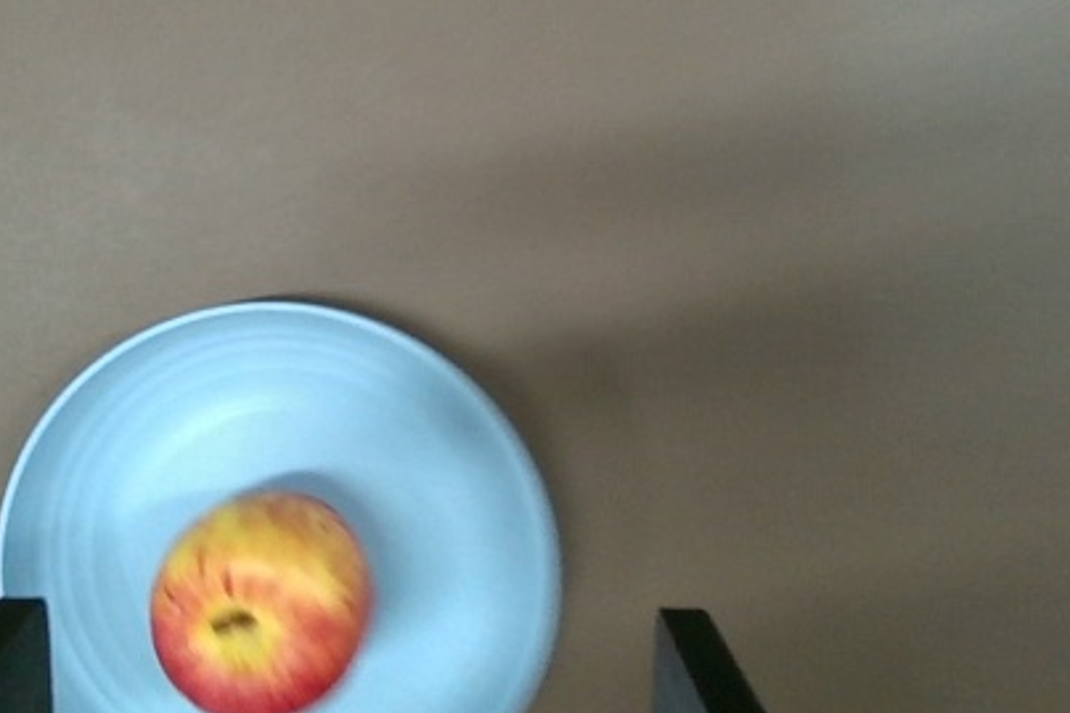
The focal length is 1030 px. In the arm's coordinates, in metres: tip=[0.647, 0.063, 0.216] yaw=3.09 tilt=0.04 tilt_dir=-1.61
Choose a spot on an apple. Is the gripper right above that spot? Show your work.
Apple: at (258, 608)
Where the gripper would land: (392, 425)
Offset right in the image: about -0.042 m
Offset up in the image: about -0.048 m
Image right, in the arm's axes = (cos(yaw), sin(yaw)) = (cos(3.09), sin(3.09)) = (-0.999, 0.052)
Image up, in the arm's axes = (-sin(yaw), cos(yaw)) = (-0.052, -0.999)
Move = offset right * image right + offset up * image up = -0.042 * (-0.999, 0.052) + (-0.048) * (-0.052, -0.999) = (0.044, 0.046) m
New position = tip + move = (0.647, 0.063) + (0.044, 0.046) = (0.691, 0.109) m
Distance to move = sqrt(0.044^2 + 0.046^2) = 0.064 m
Lined up (within 0.02 m)? 0.064 >= 0.02, so no
